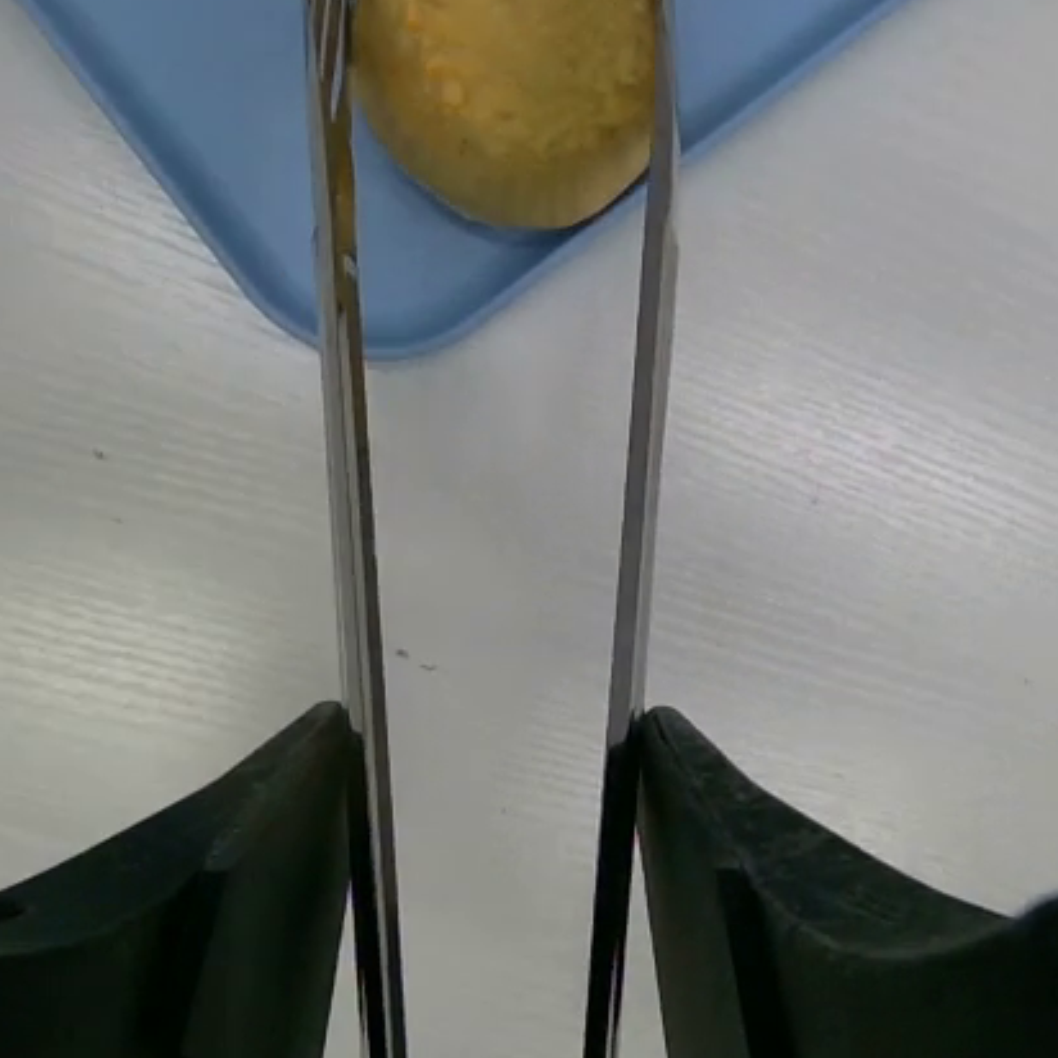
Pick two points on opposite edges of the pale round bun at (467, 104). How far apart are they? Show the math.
Physical size ≈ 5.6 cm
Edges: (360, 104), (650, 104)
Size in the image = 650 − 360 = 290 px
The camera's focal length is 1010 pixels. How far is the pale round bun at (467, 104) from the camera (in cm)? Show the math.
Depth = focal length × physical size / size in the image = 1010 × 5.6 / 290 = 19.5 cm
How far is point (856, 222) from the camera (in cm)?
23.4
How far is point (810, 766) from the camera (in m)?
0.263
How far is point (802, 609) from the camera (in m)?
0.253
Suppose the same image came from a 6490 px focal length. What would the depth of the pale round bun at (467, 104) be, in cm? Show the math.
Depth = focal length × physical size / size in the image = 6490 × 5.6 / 290 = 125.3 cm
